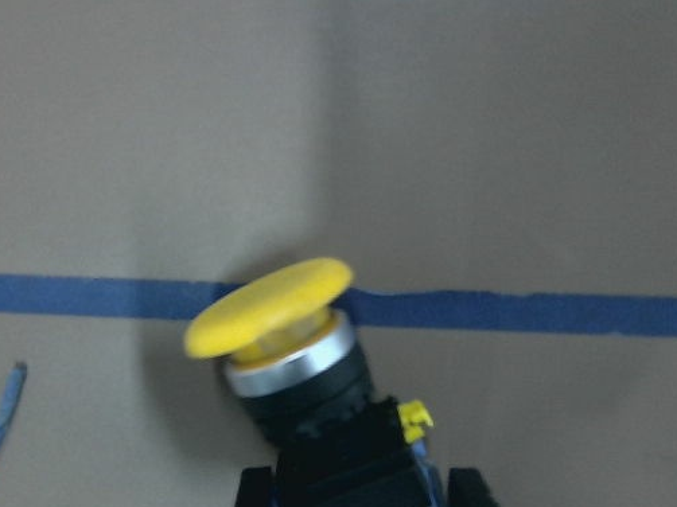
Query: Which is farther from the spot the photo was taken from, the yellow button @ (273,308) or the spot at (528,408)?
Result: The spot at (528,408).
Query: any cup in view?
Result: no, no cup
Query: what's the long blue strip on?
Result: the grey surface
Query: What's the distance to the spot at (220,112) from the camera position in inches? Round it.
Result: 6 inches.
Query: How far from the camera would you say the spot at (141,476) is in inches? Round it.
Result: 6 inches.
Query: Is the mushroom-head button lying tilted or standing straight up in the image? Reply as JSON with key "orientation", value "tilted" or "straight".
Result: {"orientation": "tilted"}
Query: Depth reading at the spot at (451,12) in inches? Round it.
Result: 6 inches.
